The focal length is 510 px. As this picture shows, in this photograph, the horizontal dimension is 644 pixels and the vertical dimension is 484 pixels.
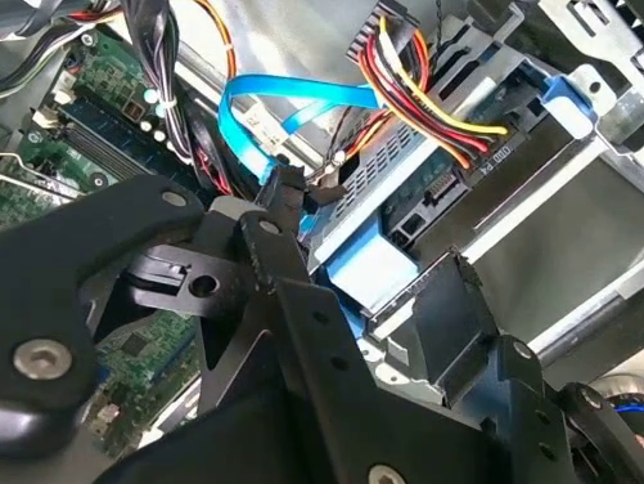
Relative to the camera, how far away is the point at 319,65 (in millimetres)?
303

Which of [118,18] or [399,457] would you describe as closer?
[399,457]

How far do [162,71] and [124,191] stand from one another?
150 millimetres

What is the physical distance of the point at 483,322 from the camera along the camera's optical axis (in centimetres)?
12.1

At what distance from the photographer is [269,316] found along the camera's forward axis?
89mm

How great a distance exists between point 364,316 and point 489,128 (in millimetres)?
83

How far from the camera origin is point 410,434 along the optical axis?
0.079 meters

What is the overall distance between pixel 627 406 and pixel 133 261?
42.6 centimetres

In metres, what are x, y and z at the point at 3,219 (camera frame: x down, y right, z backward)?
(-0.015, -0.210, -0.340)

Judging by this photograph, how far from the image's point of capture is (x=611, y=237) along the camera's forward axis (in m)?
0.214

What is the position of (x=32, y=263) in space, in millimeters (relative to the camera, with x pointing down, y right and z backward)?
(3, -41, -73)

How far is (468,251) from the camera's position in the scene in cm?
18.4

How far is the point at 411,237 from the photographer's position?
0.603 feet

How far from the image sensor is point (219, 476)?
6.0cm

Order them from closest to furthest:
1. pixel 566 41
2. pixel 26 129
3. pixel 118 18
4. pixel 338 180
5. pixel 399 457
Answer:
pixel 399 457, pixel 566 41, pixel 338 180, pixel 118 18, pixel 26 129

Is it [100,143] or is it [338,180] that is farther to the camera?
[100,143]

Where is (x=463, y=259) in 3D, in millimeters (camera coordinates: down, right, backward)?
(5, 41, -146)

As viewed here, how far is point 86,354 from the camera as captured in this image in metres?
0.064

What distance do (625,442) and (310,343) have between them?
0.068 meters

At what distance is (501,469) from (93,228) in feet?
0.249

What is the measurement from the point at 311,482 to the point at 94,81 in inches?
11.63

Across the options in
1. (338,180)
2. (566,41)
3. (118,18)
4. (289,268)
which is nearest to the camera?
(289,268)

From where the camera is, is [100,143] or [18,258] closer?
[18,258]
